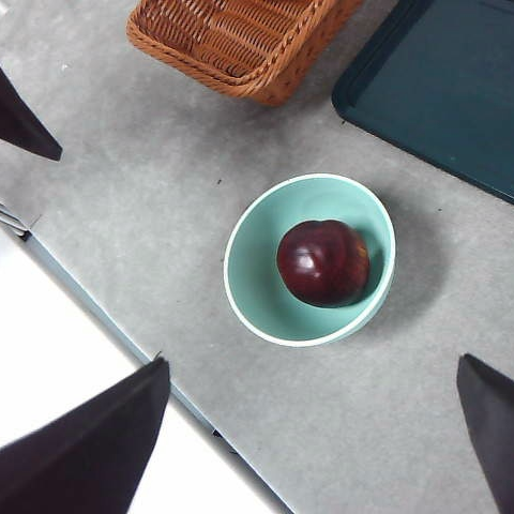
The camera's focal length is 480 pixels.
To fit around the plum, the fingers should spread 63 mm.
Looking through the camera, the plum is about 304 mm away.
